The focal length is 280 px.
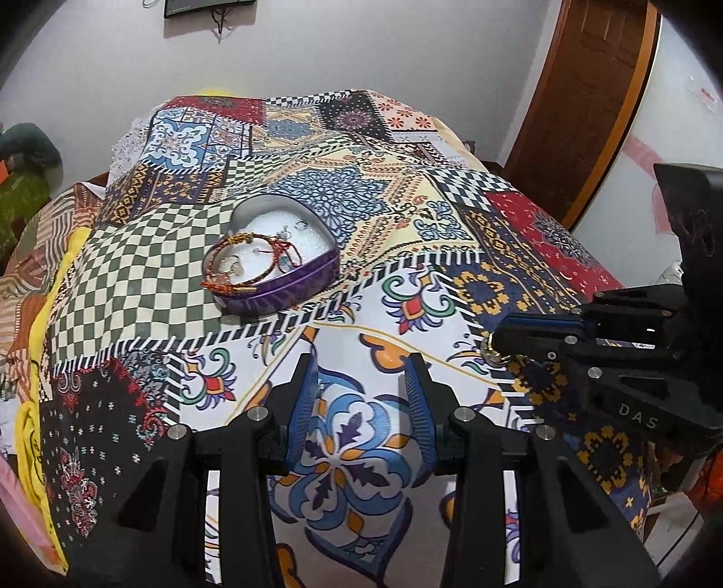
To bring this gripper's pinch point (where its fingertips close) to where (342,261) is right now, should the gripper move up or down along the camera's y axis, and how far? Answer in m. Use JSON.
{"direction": "up", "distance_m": 0.059}

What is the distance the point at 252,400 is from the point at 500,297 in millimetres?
178

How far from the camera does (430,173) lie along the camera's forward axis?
30.4 cm

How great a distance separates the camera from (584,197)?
0.885m

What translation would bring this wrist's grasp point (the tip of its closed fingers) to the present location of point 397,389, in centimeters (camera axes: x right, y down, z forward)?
(1.8, 1.5, 0.4)

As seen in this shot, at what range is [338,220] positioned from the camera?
25.3cm

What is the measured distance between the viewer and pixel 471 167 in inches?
20.68

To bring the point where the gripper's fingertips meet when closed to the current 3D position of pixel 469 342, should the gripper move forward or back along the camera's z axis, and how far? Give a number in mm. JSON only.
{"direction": "forward", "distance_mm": 25}

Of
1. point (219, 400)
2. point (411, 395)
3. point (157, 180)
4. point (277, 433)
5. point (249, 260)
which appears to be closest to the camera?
point (277, 433)

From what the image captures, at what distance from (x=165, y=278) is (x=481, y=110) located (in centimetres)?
204.7

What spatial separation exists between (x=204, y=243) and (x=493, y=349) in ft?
0.805

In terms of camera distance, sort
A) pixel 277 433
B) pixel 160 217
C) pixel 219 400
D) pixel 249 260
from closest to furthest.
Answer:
pixel 277 433
pixel 219 400
pixel 249 260
pixel 160 217

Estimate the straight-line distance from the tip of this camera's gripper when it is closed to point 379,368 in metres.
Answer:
0.015

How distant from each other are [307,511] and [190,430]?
0.237 feet

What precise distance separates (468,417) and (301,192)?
0.836ft

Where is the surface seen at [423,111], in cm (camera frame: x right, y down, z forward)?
(36.9, -109.0, 140.3)

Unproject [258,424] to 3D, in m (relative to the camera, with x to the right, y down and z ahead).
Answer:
(-0.030, 0.039, 0.070)

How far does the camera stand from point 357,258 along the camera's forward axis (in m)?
0.222

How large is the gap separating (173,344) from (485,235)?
28.6cm

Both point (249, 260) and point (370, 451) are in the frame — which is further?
point (249, 260)

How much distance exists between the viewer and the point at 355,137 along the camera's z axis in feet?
1.340

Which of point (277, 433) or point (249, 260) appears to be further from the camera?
point (249, 260)

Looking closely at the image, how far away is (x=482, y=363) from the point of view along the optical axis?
147 millimetres

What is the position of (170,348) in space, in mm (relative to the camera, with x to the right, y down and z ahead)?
(-137, 41, 161)

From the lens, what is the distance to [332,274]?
20.4cm

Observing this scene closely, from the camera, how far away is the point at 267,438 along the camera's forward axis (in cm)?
7.0

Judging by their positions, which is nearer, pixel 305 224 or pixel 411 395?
pixel 411 395
